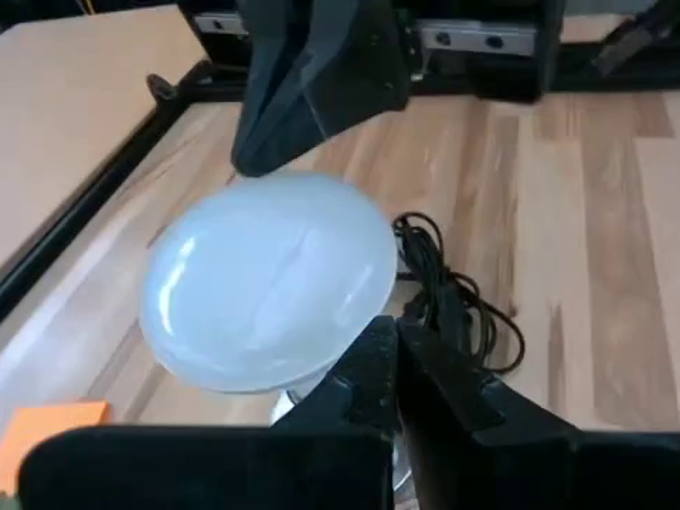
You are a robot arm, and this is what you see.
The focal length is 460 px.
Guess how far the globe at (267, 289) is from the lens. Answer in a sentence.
I'd say 6.4 in.
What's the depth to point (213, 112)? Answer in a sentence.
It's about 23.8 in away.
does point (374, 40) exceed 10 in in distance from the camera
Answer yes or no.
No
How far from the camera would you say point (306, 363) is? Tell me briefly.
5.6 in, roughly.
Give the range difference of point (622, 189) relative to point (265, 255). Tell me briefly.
Roughly 8.0 in farther from the camera.
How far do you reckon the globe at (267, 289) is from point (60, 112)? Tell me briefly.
Somewhere around 28.8 in.
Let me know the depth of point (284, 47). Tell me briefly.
7.2 in.
